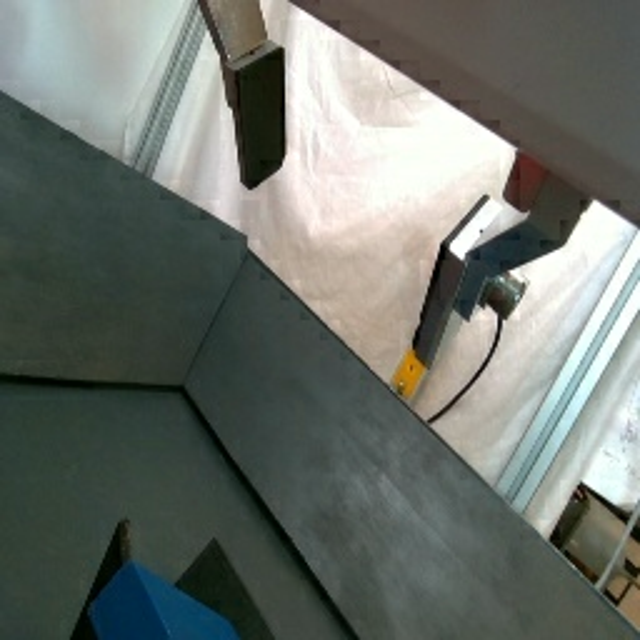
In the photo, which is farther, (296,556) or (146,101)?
(146,101)

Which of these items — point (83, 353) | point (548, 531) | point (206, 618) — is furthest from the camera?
point (548, 531)

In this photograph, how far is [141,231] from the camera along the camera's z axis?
1.598 feet

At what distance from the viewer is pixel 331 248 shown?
2.223 feet

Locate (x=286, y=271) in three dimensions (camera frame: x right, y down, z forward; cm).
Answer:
(-4.8, -7.0, 71.5)

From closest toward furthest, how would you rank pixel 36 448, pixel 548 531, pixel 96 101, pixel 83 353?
pixel 36 448 → pixel 83 353 → pixel 548 531 → pixel 96 101

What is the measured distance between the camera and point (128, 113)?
0.97 metres

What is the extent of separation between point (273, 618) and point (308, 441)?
0.17m

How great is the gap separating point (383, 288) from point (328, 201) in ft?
0.54

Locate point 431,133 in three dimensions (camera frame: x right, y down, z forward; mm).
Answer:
(193, -231, 635)

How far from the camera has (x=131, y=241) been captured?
0.47 m

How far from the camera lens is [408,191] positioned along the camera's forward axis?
24.70 inches

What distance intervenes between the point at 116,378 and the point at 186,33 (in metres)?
0.75

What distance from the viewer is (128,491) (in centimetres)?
34.8

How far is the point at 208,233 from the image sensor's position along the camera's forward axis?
23.18 inches

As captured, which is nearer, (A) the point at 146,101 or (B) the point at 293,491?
(B) the point at 293,491

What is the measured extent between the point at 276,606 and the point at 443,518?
0.20m

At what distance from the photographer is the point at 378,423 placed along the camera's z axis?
1.624 feet

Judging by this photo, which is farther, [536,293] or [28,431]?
[536,293]

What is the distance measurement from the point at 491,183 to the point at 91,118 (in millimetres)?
885

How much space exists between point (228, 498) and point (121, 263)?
240 mm

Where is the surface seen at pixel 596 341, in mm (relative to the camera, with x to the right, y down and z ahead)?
(346, 17, 473)

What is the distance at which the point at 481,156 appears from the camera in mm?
585
